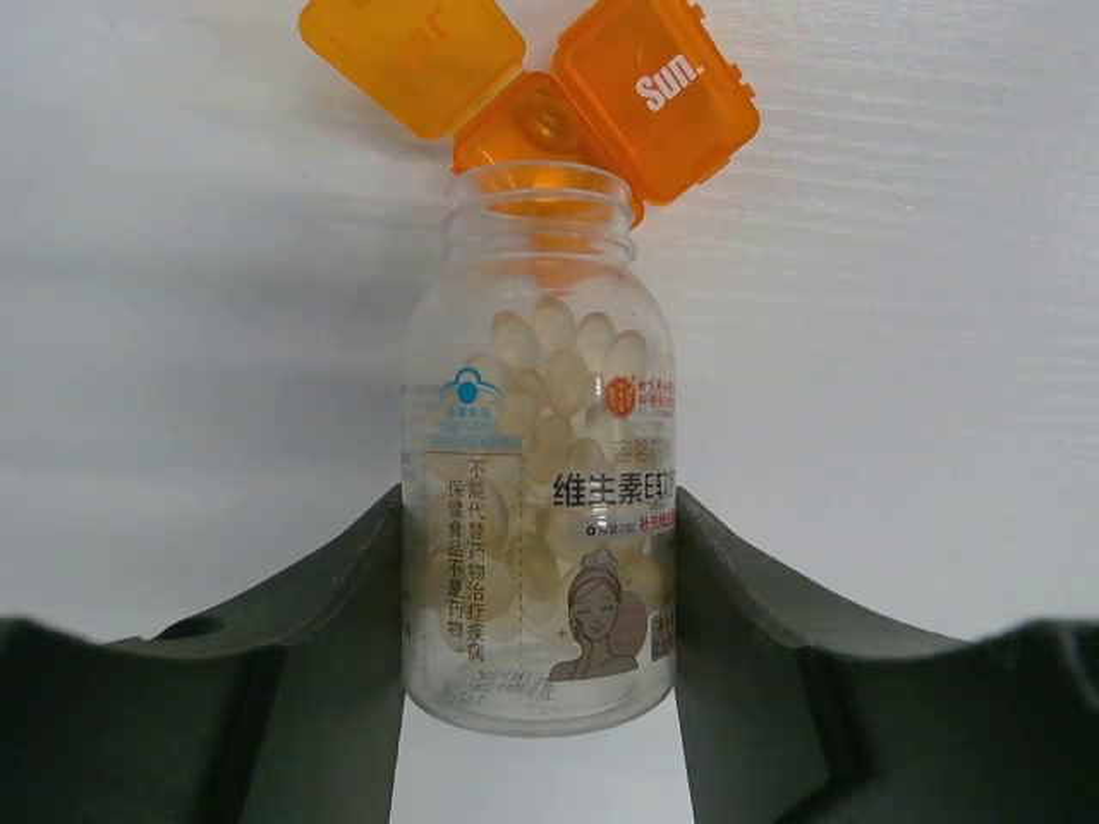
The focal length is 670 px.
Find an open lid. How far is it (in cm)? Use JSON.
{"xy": [409, 62], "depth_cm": 11.9}
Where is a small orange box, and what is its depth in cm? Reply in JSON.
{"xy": [660, 95], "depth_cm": 13.4}
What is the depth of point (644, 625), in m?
0.110
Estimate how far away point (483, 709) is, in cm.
10.5
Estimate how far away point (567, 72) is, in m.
0.134
